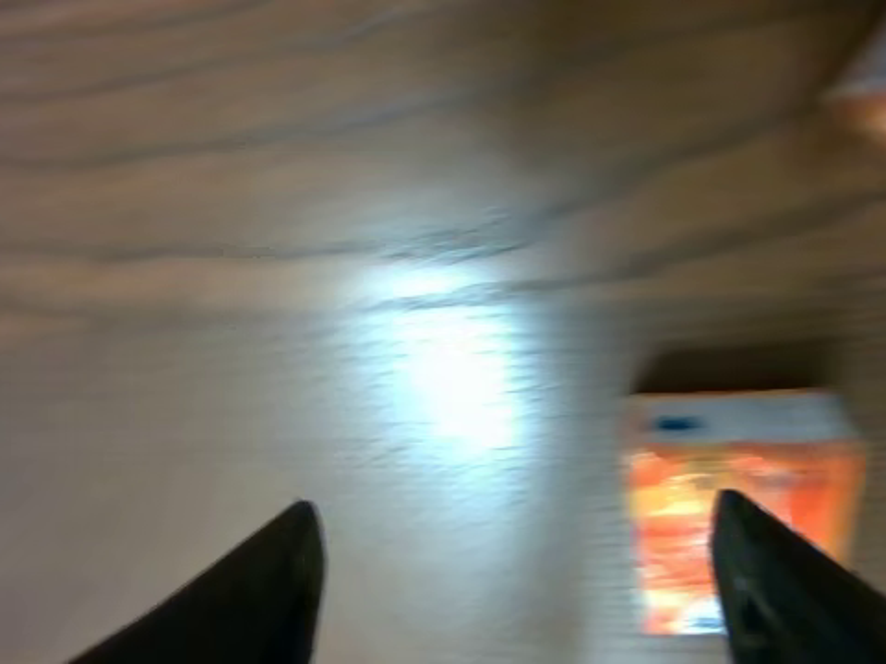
- How far sideways must you move the gripper to be aligned with the small orange tissue packet near [763, 443], in cm?
- Right: 6.2 cm.
- Along the gripper's forward direction, how far do the fingertips have left to the small orange tissue packet near [763, 443], in cm?
- 4.8 cm.
